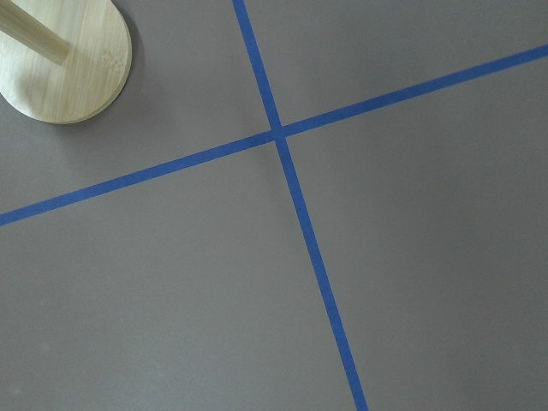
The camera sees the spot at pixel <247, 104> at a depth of 35.9 centimeters.
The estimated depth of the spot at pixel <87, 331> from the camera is 36.7 centimeters.
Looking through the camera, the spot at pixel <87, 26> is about 35.0 centimeters away.
